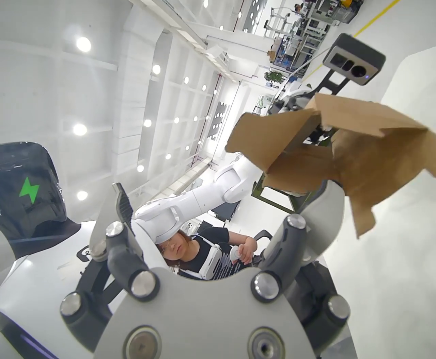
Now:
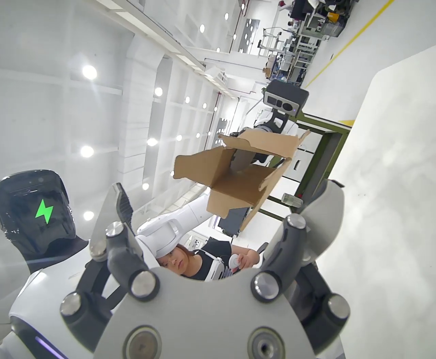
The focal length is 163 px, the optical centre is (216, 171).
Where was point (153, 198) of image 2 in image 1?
[148, 180]
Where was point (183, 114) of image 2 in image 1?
[181, 95]
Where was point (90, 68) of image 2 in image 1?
[85, 40]
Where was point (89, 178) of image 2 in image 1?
[81, 158]
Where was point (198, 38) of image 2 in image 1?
[201, 13]
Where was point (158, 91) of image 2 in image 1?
[156, 69]
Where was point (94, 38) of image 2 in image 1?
[89, 7]
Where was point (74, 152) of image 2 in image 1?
[66, 130]
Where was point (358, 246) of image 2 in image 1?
[374, 241]
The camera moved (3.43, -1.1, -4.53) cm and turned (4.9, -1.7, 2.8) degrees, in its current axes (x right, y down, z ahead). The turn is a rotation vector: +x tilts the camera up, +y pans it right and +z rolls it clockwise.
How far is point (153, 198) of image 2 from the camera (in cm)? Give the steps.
Match in image 1: (148, 180)
Lens distortion: small
With the camera's turn undone = (148, 180) rotated by (-4.9, 1.7, -2.8) degrees = (154, 197)
Disparity in x = 154 − 153 = 1 px, too small to triangulate
Depth ≈ 525.9 cm
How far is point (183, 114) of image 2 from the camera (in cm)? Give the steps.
Match in image 1: (181, 95)
Lens distortion: small
With the camera's turn undone = (181, 95) rotated by (-4.9, 1.7, -2.8) degrees = (184, 113)
Disparity in x = 184 − 183 = 1 px, too small to triangulate
Depth ≈ 509.0 cm
